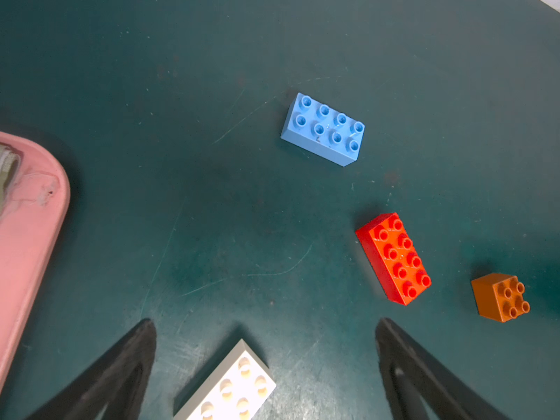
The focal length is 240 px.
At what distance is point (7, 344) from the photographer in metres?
0.121

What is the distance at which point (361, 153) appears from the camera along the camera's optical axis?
0.716ft

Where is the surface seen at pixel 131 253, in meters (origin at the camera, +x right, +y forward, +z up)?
(-0.102, 0.156, -0.028)

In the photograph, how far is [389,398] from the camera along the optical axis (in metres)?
0.091

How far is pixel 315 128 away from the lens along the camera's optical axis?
0.188m

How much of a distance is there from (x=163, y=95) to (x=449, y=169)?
0.893 feet

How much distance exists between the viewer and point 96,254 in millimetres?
150

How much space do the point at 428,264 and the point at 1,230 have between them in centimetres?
32.2

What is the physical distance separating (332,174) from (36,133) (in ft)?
0.719

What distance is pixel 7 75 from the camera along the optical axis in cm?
14.5

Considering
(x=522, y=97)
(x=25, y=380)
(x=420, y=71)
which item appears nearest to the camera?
(x=25, y=380)

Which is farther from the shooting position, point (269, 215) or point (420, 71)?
point (420, 71)

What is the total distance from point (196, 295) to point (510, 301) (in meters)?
0.273

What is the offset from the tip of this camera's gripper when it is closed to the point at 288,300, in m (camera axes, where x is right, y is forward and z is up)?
(0.012, 0.088, -0.017)

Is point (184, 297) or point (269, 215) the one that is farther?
point (269, 215)

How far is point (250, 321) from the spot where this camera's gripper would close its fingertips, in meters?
0.085

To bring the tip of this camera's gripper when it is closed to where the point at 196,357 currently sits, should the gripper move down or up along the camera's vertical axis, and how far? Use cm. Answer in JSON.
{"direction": "down", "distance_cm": 4.7}

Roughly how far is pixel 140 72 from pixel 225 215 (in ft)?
0.397

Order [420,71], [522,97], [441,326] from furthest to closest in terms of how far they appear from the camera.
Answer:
[522,97], [420,71], [441,326]

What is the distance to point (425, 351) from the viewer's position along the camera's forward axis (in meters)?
0.080

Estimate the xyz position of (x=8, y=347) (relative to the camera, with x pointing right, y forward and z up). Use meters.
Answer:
(-0.150, 0.122, -0.071)

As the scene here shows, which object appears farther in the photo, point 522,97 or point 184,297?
point 522,97

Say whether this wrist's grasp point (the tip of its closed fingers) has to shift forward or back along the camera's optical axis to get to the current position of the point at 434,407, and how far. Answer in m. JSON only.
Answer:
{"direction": "back", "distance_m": 0.027}

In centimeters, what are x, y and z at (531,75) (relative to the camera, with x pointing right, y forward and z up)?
(30.3, 30.0, 15.2)

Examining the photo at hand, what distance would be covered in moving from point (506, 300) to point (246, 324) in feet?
0.763

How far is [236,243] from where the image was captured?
177mm

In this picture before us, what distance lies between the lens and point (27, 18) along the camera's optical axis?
15.2cm
